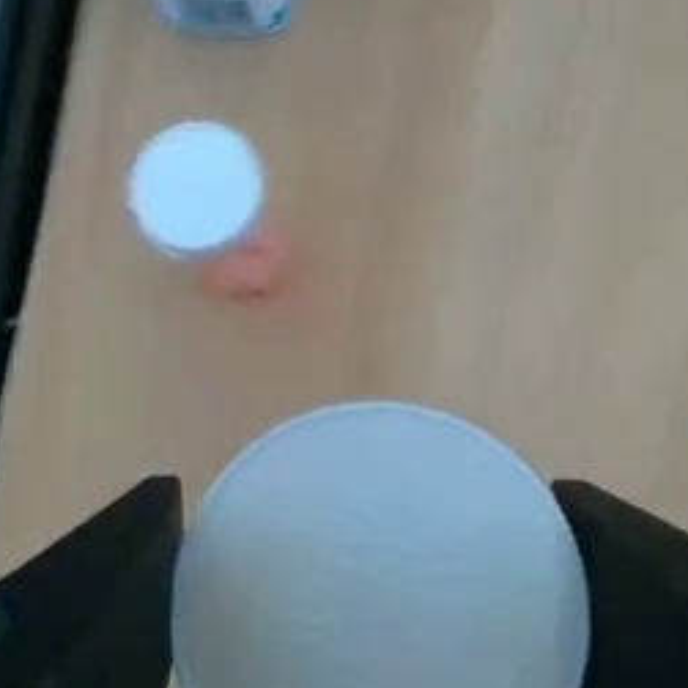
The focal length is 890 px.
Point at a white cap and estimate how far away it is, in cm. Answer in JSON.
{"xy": [195, 187], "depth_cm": 17.5}
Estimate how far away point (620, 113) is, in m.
0.23
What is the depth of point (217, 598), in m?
0.09
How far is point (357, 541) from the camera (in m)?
0.09
